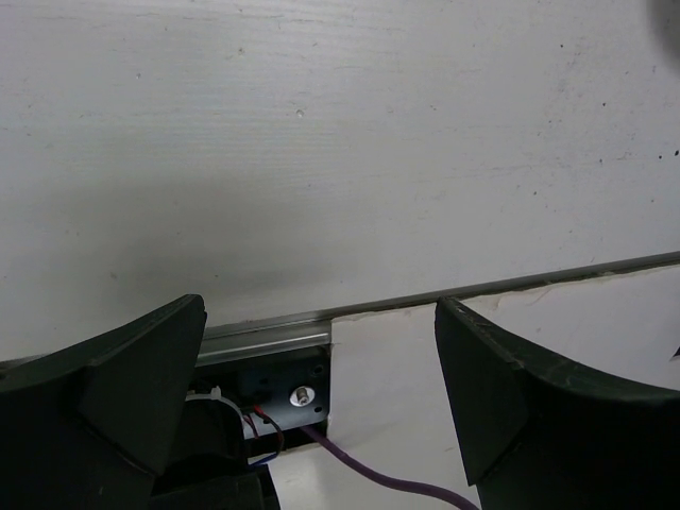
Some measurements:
Measure how far pixel (x=678, y=374) and pixel (x=40, y=74) are from each other. Measure in mm. Tell me briefly. Roughly 655 mm.
What depth would a depth sensor at the camera report for pixel (x=658, y=261)? Measure in mm. Answer in a sentence. The camera is 386 mm from pixel (x=658, y=261).
How far is pixel (x=678, y=374) from where the picture was taken? Measure in mm. Tell me briefly. Roughly 486 mm from the viewpoint.
camera to pixel (x=530, y=40) longer than camera to pixel (x=40, y=74)? Yes.
Estimate the true distance between pixel (x=530, y=40) and pixel (x=120, y=22). Measure in mm. Tell me briefly. approx 226 mm
Tell me how far into the scene pixel (x=120, y=22) sits, measured from the camera. Measure in mm. Tell me briefly. Estimated at 186 mm.
